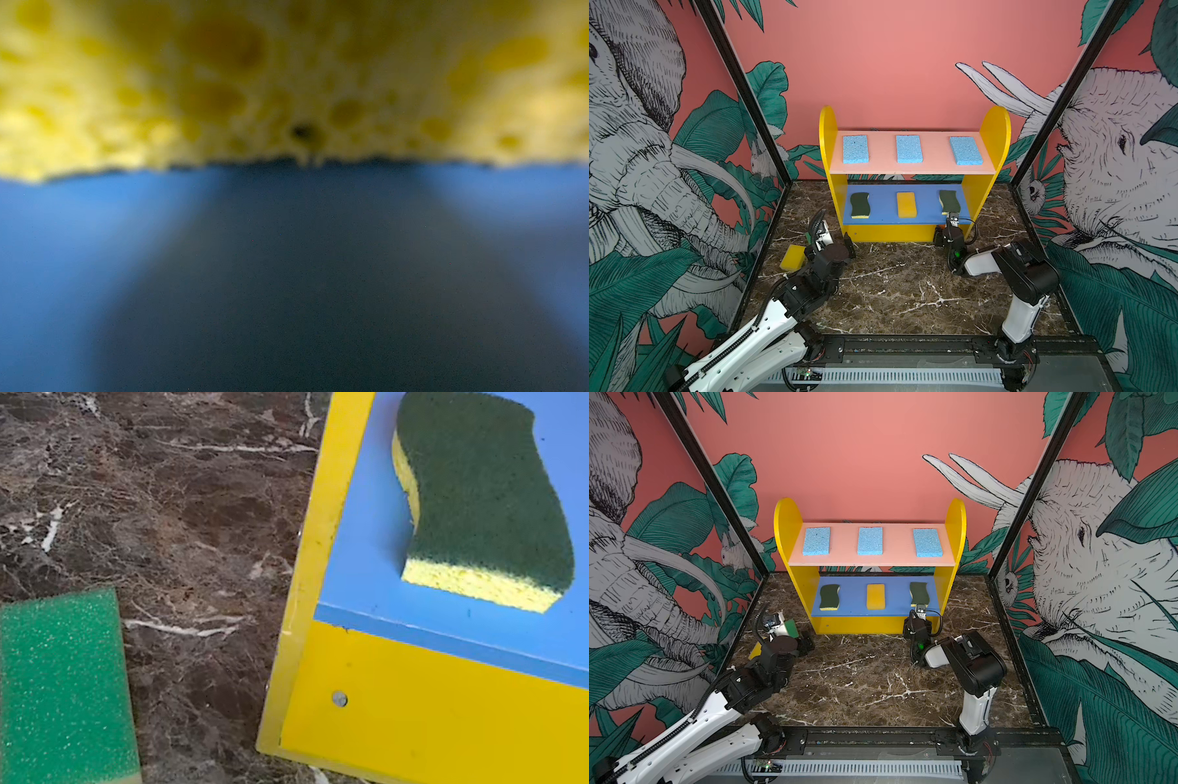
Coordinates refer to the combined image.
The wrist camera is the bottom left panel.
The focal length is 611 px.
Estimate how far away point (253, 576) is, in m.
0.437
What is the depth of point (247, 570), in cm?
43.9
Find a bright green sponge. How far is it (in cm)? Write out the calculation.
Position in the image: (63, 700)
Edges: (0, 711), (129, 695)
Size in the image = √((129 − 0)² + (711 − 695)²) = 130 px
Physical size ≈ 6.8 cm
Distance from the camera = focal length × physical size ÷ size in the image = 611 × 6.8 ÷ 130 = 32.0 cm
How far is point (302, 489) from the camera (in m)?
0.502
